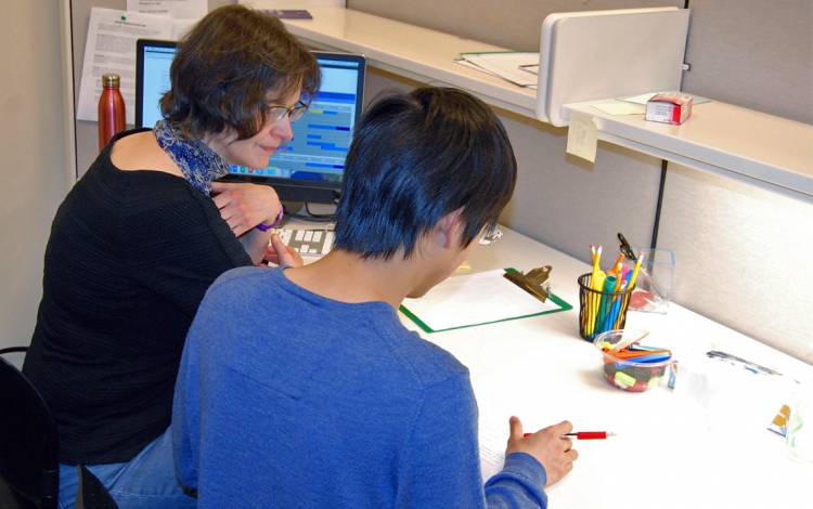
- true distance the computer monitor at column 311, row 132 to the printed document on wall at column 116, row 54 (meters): 0.48
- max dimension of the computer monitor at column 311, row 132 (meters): 0.42
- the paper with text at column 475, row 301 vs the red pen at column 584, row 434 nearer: red pen
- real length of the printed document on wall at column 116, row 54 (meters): 0.25
